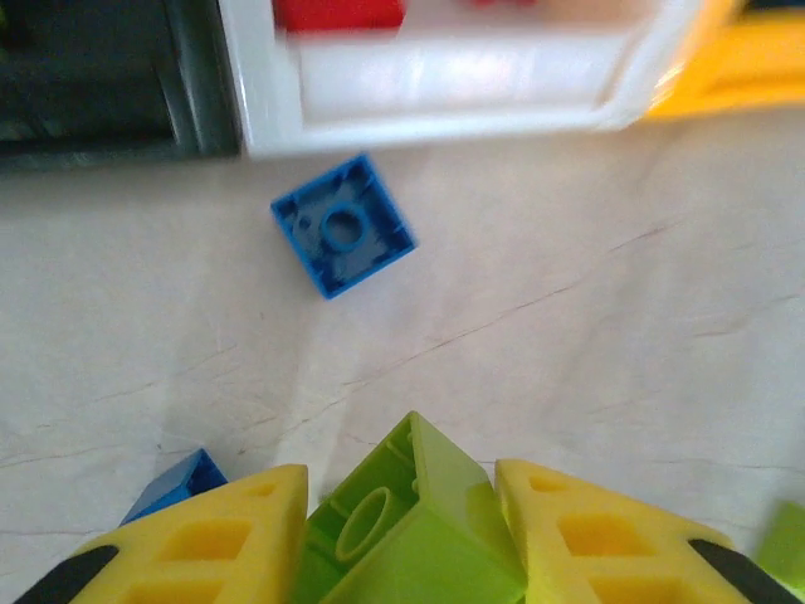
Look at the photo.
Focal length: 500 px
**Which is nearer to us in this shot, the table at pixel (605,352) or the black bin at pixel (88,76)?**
the black bin

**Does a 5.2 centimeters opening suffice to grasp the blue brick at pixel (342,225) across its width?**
yes

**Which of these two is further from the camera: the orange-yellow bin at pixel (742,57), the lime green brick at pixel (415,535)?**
the orange-yellow bin

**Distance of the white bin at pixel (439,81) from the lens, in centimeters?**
~12.9 centimeters

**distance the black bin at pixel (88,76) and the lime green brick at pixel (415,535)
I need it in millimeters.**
~116 millimeters

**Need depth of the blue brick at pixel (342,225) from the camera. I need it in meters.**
~0.144 meters

